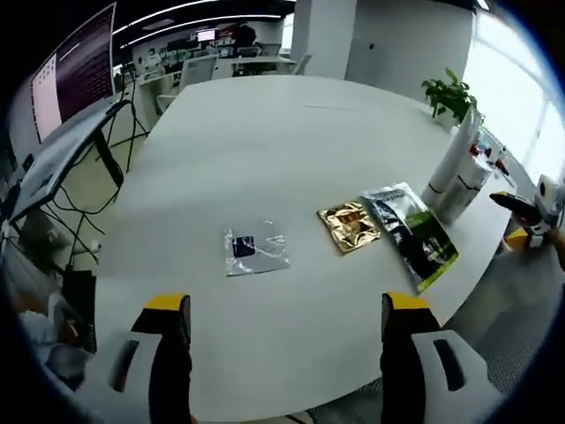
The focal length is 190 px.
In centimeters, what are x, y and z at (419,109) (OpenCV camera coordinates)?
(84.8, -65.2, 83.4)

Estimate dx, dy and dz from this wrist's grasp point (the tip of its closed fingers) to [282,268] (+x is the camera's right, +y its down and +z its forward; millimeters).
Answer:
(-2, 6, 60)

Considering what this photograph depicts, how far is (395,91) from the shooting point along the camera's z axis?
213.4 centimetres

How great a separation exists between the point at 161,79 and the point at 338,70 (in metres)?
2.663

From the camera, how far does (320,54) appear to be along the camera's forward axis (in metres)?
2.076

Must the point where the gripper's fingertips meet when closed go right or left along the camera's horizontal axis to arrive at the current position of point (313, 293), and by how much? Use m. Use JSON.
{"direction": "right", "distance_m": 0.029}

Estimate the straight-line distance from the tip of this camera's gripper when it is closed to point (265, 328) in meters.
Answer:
0.060

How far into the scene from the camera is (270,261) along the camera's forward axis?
187mm

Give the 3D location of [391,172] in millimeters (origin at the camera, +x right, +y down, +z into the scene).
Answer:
(196, -74, 306)

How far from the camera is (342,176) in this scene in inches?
11.16

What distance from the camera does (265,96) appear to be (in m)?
0.531

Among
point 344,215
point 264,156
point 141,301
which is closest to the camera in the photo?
point 141,301

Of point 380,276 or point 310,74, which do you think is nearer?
point 380,276

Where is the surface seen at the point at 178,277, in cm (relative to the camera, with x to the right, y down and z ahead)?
(-11.3, 6.9, 16.4)

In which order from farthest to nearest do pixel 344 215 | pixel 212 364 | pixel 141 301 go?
1. pixel 344 215
2. pixel 141 301
3. pixel 212 364

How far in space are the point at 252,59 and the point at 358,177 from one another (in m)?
2.546

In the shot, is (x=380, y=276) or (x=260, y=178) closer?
(x=380, y=276)

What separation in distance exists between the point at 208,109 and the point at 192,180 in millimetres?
321

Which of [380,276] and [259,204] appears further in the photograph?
[259,204]

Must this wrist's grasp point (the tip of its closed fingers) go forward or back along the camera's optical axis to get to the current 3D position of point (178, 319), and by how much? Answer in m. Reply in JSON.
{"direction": "back", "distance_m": 0.055}

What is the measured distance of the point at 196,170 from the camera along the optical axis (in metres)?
0.270

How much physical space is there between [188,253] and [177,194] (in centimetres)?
10.1

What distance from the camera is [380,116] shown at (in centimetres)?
52.9

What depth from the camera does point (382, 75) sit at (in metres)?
2.200

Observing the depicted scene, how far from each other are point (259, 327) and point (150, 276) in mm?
133

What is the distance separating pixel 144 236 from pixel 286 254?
18.3 cm

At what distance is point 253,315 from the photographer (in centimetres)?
15.1
